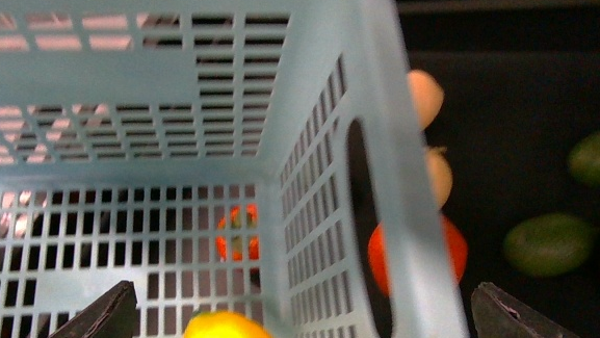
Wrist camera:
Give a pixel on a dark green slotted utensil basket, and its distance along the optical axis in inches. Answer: not in the image
Find the pale blue slotted plastic basket. Give the pixel, then the depth in inches. Answer: 424,263, 6 inches
